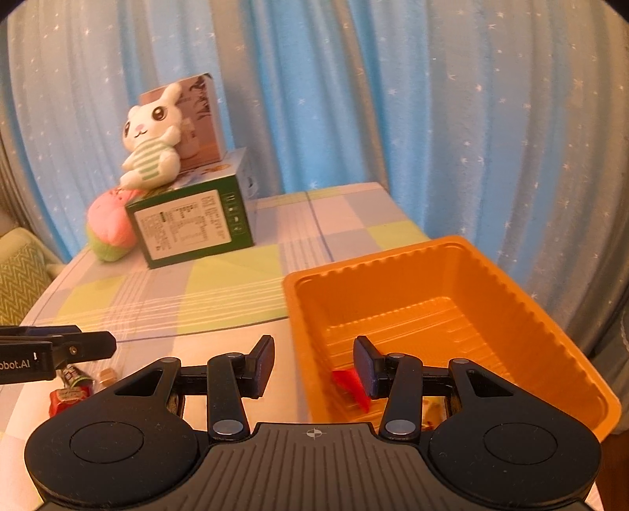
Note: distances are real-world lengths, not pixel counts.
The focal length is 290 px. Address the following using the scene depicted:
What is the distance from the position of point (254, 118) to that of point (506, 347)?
64.5cm

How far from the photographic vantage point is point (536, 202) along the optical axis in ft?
2.186

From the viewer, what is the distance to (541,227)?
27.84 inches

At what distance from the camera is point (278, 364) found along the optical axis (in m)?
0.293

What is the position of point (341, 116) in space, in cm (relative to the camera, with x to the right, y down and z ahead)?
(7.1, -37.6, 64.9)

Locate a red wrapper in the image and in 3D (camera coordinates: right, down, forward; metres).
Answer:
(348, 383), at (0.030, 0.094, 0.235)

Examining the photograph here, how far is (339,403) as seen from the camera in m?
0.219

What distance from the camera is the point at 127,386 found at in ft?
0.219

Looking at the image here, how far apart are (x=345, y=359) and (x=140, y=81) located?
91.8 cm

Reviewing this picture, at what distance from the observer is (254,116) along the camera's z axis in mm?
600

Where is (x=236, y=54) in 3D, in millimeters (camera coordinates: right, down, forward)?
(-167, -477, 505)

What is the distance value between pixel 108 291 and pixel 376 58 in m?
0.744

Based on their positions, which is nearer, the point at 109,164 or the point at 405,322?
the point at 405,322

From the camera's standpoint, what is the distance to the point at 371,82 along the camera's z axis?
1.760 feet

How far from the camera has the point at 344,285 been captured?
0.309 m

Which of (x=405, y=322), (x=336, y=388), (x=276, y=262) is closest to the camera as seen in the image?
(x=336, y=388)

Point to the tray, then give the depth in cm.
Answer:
[511, 287], 23.8 cm

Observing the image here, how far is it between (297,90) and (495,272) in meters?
0.633

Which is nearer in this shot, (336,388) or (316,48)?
(336,388)
